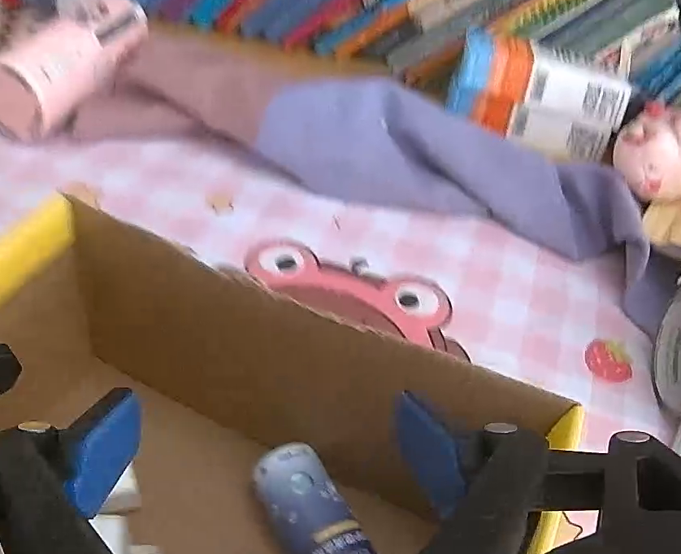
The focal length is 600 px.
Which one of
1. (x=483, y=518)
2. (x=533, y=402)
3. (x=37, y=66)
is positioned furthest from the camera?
(x=37, y=66)

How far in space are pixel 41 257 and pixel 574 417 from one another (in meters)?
0.23

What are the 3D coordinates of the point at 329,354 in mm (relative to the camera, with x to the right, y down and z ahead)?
(-4, 30, 238)

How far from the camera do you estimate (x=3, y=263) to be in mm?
225

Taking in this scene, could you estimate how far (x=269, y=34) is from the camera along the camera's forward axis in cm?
58.6

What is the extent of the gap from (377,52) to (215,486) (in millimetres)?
443

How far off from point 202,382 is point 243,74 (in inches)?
11.39

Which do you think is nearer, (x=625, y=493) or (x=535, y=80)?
(x=625, y=493)

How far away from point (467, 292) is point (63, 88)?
0.36 m

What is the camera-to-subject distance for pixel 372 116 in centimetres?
46.3

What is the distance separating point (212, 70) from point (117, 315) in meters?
0.28

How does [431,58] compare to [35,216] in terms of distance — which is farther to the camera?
[431,58]

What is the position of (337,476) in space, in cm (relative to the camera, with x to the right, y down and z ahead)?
(0.0, 9.9, 29.1)

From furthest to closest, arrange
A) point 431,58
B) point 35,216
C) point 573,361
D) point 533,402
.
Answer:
point 431,58, point 573,361, point 35,216, point 533,402

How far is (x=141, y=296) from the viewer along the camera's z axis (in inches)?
10.48

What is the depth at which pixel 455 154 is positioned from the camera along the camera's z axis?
1.540 ft

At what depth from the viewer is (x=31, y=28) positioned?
1.884 feet

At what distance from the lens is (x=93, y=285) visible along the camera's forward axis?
279 mm

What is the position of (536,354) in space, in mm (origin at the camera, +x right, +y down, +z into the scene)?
(128, 50, 379)

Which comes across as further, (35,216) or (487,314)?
(487,314)

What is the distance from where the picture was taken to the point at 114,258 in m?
0.26

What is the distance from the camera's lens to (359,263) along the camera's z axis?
421 mm

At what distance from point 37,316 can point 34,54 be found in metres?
0.29
